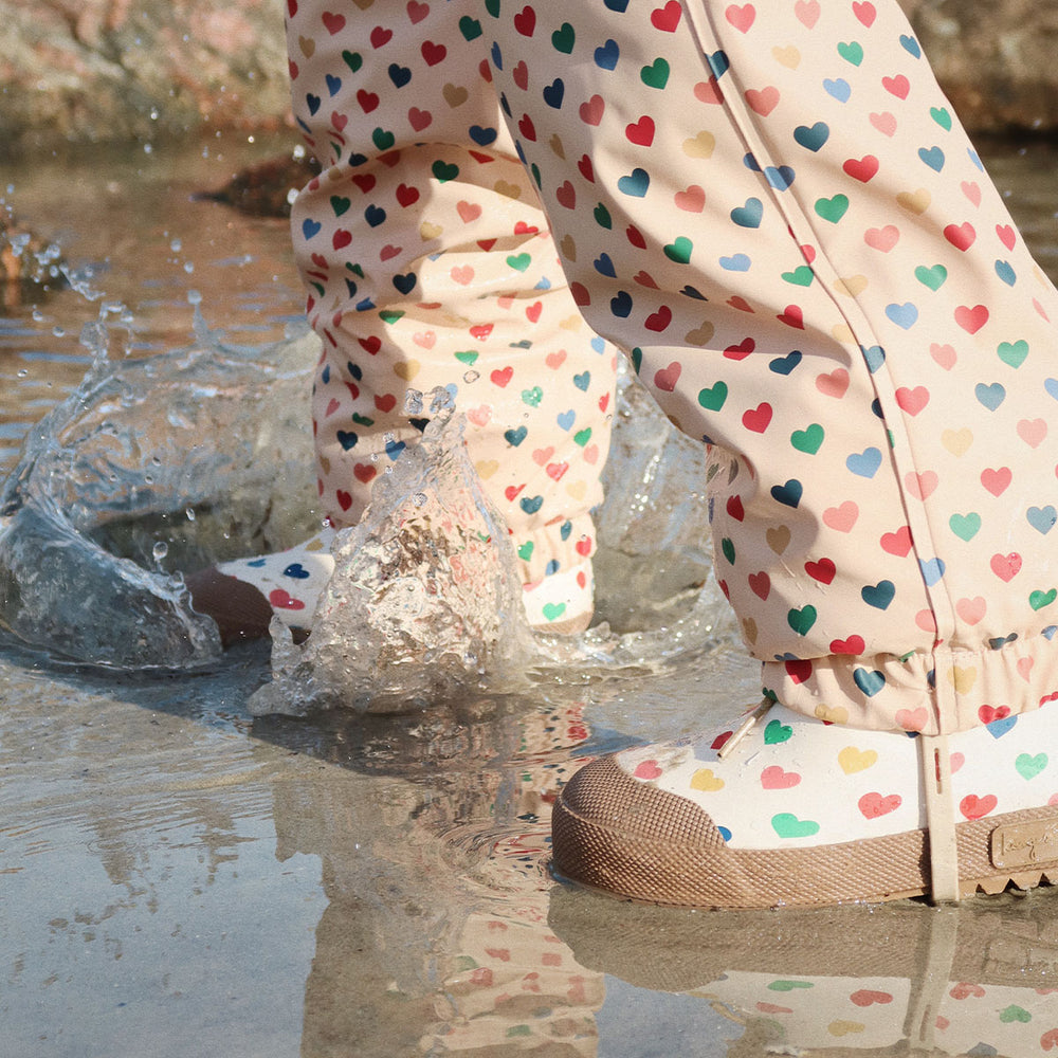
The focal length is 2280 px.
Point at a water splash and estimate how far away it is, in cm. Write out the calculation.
Pixel: (411, 597)
Endpoints: (343, 705), (480, 487)
Apparent size = √((480 − 343)² + (705 − 487)²) = 257 px
True size ≈ 9.5 cm
Depth = focal length × true size / apparent size = 2280 × 9.5 / 257 = 84.3 cm
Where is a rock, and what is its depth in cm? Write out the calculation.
Pixel: (266, 185)
Endpoints: (197, 198), (318, 166)
Apparent size = √((318 − 197)² + (198 − 166)²) = 125 px
True size ≈ 10.0 cm
Depth = focal length × true size / apparent size = 2280 × 10.0 / 125 = 182.4 cm
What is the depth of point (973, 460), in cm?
70.9
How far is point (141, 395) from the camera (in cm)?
103.6
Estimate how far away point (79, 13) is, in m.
2.16
